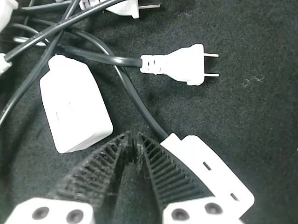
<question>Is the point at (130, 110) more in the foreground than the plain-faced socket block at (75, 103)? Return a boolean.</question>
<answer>false</answer>
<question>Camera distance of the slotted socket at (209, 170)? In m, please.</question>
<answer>0.112 m</answer>
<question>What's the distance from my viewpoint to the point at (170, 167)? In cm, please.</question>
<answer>9.9 cm</answer>
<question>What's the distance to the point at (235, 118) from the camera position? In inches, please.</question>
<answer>5.1 in</answer>
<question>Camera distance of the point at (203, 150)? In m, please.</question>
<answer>0.114 m</answer>
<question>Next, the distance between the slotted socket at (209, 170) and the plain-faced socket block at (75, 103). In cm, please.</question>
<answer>7.9 cm</answer>
